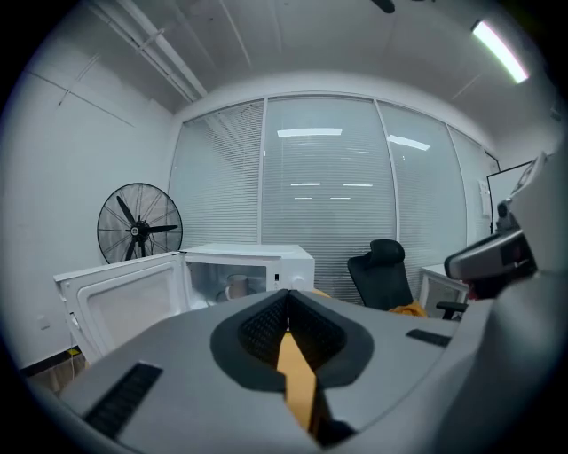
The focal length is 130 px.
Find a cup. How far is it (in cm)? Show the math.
Position in the image: (237, 283)
Edge pixels: (225, 287), (248, 287)
Span in the image = 248 − 225 = 23 px
True span ≈ 8.1 cm
Depth = focal length × true span ÷ span in the image = 130 × 8.1 ÷ 23 = 45.8 cm
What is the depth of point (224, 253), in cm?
40.3
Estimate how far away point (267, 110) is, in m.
1.042
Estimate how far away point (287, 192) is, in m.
1.013
